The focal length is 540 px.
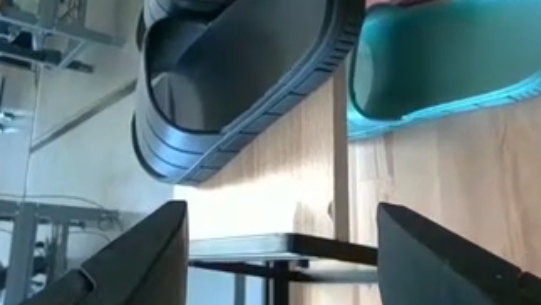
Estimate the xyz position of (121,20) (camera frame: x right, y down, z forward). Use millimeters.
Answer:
(-955, -841, 3398)

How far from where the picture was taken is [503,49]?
0.373 metres

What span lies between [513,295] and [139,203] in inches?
112.50

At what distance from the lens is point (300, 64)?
0.308m

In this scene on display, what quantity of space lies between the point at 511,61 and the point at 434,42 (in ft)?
0.220

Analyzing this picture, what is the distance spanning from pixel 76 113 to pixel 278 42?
3.807 m

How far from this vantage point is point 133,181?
2922 mm

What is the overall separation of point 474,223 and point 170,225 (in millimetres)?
354

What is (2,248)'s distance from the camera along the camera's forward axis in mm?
2971

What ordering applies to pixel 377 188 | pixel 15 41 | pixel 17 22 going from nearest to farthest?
pixel 377 188, pixel 17 22, pixel 15 41

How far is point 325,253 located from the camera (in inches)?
11.78

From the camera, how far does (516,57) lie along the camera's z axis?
366 mm

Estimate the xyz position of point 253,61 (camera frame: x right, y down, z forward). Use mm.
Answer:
(-11, -59, 349)

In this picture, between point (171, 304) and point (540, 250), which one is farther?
point (540, 250)

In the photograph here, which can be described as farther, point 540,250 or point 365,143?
point 365,143

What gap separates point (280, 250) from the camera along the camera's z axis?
0.296 meters

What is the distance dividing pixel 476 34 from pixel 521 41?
0.115 ft

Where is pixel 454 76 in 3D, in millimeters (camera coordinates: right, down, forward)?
(135, -56, 404)

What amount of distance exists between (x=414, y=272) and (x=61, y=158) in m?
4.203

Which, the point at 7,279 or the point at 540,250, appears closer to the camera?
the point at 540,250

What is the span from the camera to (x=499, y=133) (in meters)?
0.396

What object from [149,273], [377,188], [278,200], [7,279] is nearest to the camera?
[149,273]

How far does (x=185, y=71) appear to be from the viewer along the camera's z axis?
428mm
